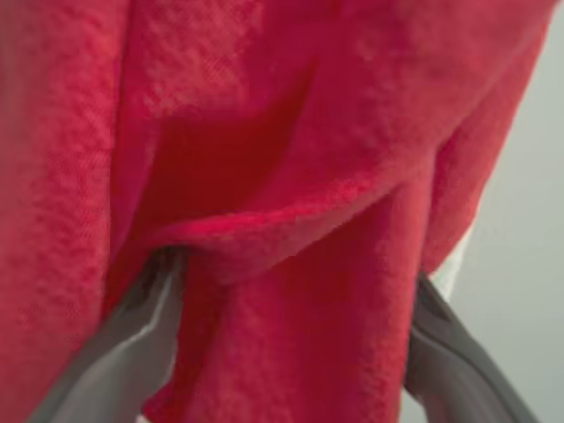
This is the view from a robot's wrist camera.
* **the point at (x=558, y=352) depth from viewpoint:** 0.498 metres
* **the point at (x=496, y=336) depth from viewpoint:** 0.522 metres
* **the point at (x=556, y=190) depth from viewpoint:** 0.460 metres
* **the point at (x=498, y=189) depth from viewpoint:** 0.483 metres
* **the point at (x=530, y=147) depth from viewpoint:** 0.459 metres
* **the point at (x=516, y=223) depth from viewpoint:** 0.483 metres
